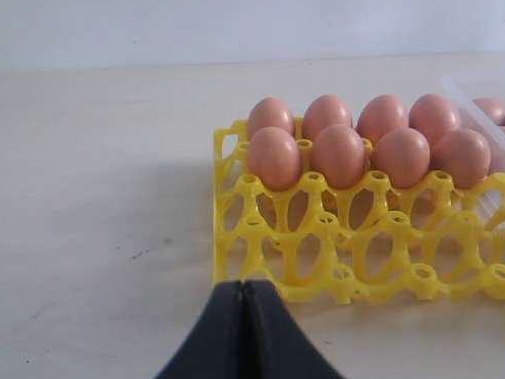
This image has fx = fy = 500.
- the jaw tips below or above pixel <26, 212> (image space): below
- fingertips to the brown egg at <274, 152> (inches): 9.7
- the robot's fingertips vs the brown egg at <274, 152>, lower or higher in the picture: lower
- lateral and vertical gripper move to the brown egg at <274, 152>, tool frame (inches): 1.0 to the right; 1.2 down
